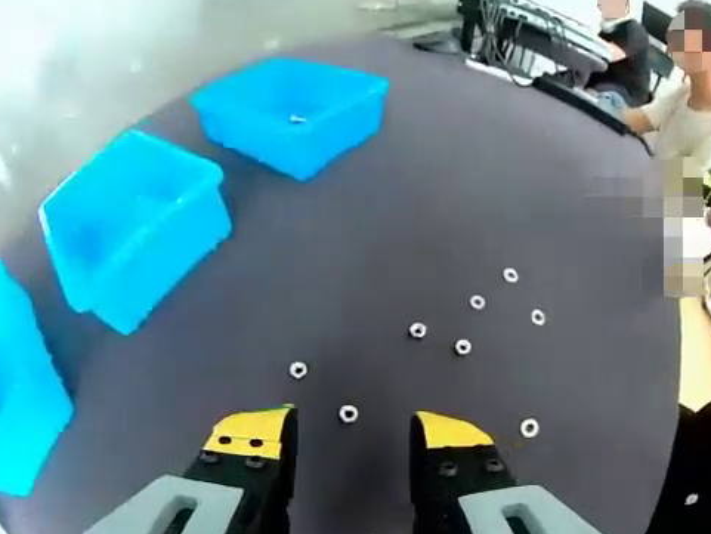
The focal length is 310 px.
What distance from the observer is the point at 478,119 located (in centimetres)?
31.4

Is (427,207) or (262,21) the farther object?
(262,21)

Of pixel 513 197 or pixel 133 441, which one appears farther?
pixel 513 197

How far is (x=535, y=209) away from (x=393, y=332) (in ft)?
0.542

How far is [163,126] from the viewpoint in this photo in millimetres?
320

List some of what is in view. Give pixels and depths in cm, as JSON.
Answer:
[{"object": "dark table", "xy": [460, 172], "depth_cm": 25.0}]

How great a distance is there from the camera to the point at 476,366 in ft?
0.503

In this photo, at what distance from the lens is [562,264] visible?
19.4cm

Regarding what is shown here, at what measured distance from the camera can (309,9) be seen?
495 millimetres

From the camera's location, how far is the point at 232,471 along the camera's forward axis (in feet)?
0.203

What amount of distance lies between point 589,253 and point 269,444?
0.254m

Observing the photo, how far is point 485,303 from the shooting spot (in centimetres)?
17.6

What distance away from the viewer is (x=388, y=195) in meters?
0.228

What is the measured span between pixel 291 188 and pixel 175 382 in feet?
0.526

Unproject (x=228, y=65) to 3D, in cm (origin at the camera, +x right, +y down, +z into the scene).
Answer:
(-22.6, -36.3, 44.5)

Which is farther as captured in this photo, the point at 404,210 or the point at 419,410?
the point at 404,210

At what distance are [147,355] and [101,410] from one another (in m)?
0.051

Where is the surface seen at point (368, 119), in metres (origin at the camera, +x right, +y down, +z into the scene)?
(0.012, -0.133, 0.260)
